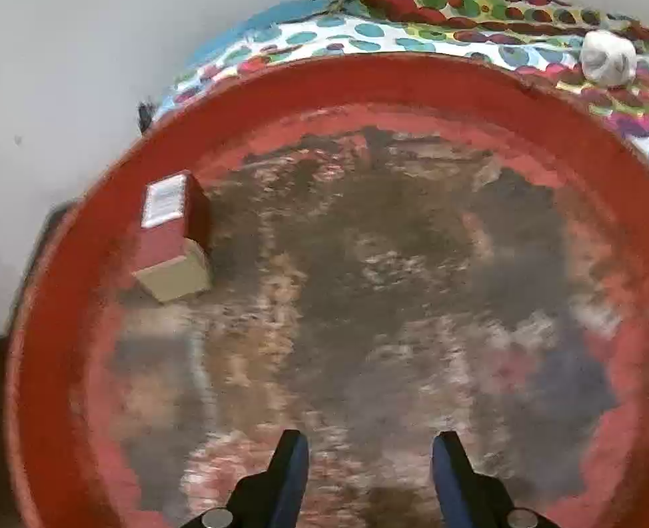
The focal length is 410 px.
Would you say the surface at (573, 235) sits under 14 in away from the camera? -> yep
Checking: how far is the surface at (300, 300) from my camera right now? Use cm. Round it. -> roughly 18 cm
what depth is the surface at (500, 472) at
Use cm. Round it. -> roughly 12 cm
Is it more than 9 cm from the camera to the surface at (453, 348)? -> yep
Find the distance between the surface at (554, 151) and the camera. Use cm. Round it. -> roughly 20 cm
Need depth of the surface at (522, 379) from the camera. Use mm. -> roughly 141 mm
